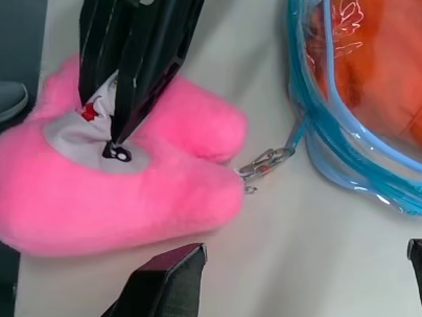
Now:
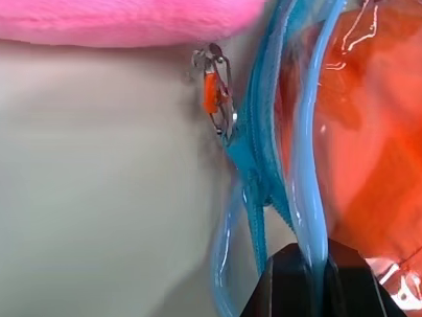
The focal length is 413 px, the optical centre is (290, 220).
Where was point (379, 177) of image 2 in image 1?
[381, 80]
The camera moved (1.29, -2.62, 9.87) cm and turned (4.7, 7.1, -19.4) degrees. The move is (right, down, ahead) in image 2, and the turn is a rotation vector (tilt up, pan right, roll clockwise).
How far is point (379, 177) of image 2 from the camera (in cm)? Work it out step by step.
In image 1: (381, 80)
Lens distortion: small
Without the rotation = (381, 80) rotated by (-4.7, -7.1, 19.4) degrees = (362, 147)
Parallax in y = 147 - 177 = -30 px
Pixels from centre = 147 - 220 = -73 px
Depth = (focal length × move down - pixels from centre × move ahead) / parallax = (413 × (-2.62) - (-73) × 9.87) / (-30) = (-1082.06 - (-720.51)) / (-30) = -361.55 / (-30) = 12.1 cm
